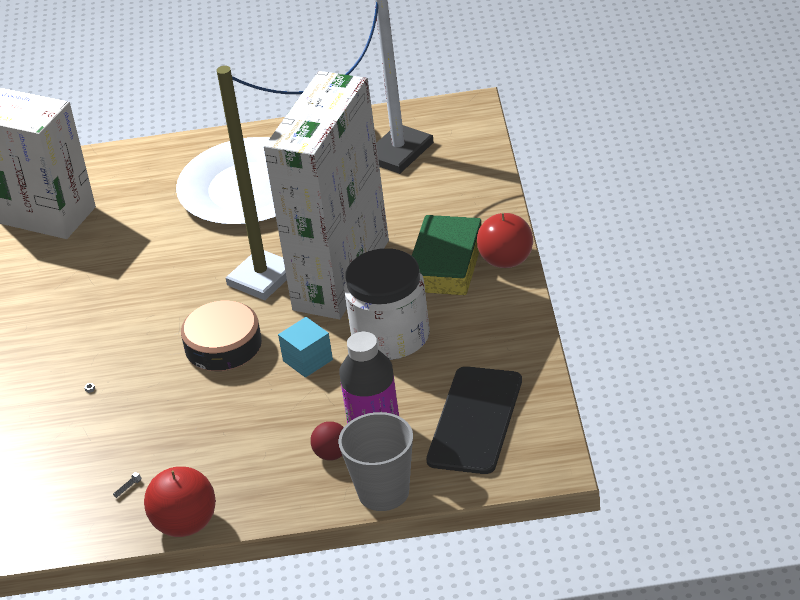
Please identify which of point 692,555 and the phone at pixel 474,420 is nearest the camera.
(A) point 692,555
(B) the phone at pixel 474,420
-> B
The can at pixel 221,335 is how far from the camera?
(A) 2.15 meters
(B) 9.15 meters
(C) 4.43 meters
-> A
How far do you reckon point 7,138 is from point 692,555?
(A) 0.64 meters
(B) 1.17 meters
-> B
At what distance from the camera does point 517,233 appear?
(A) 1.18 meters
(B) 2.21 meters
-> B
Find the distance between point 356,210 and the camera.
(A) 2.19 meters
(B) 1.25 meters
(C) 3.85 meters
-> A
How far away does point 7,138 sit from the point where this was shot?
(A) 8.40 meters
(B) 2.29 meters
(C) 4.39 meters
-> B
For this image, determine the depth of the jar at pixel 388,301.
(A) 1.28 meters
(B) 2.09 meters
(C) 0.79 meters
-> B
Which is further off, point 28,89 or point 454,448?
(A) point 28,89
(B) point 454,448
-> A
